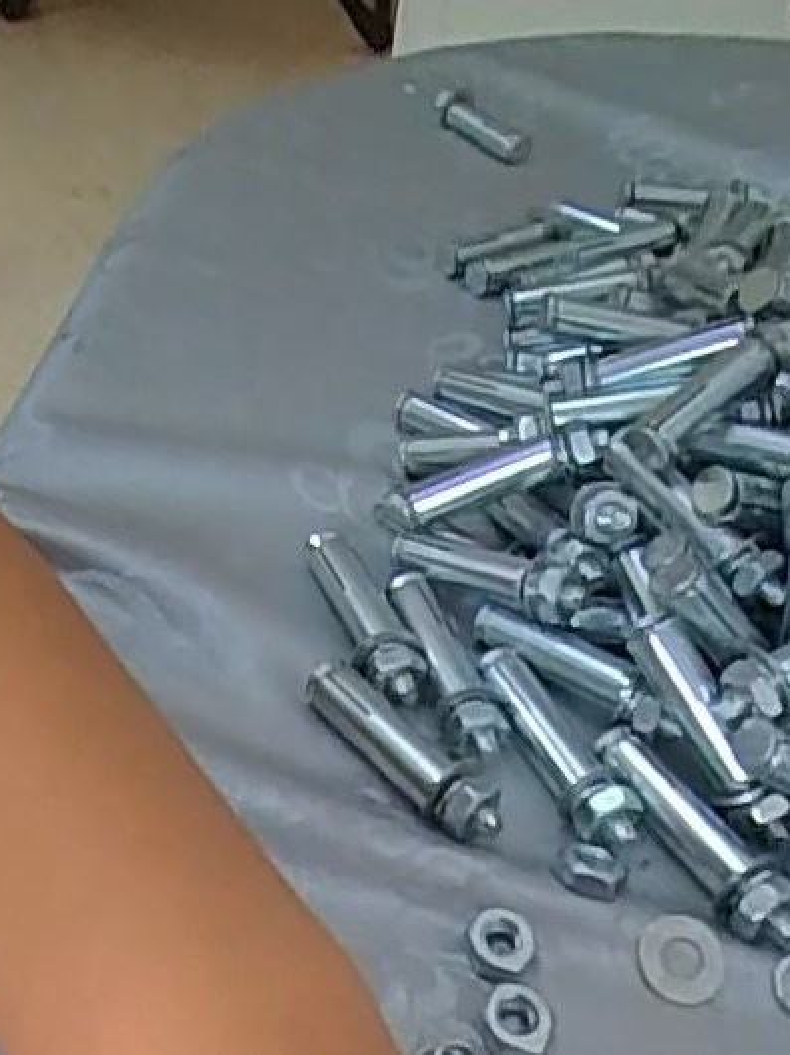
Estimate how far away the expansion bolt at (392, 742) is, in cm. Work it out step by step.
Edge pixels: (308, 676), (497, 833)
True span ≈ 5.5 cm
Span in the image = √((497 - 308)² + (833 - 676)²) = 246 px
Focal length ≈ 1240 px
Distance from the camera = focal length × true span / span in the image = 1240 × 5.5 / 246 = 27.7 cm
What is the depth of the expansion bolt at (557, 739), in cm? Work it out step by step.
Edge pixels: (481, 658), (631, 843)
True span ≈ 5.4 cm
Span in the image = √((631 - 481)² + (843 - 658)²) = 238 px
Distance from the camera = focal length × true span / span in the image = 1240 × 5.4 / 238 = 28.1 cm
